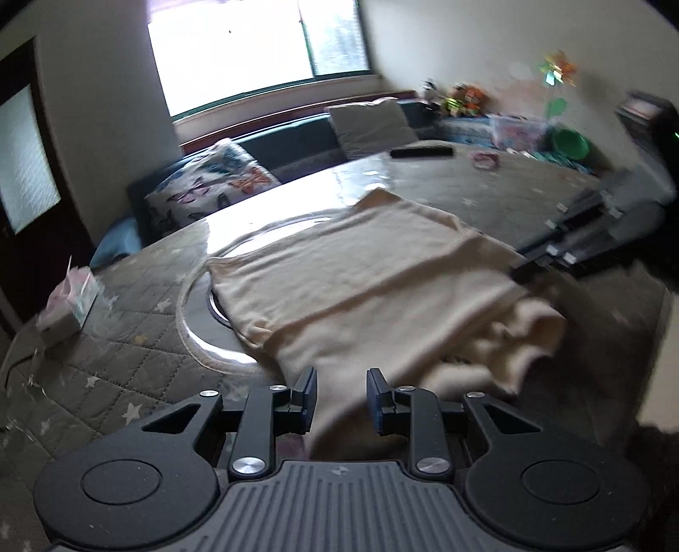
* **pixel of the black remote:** (420,152)
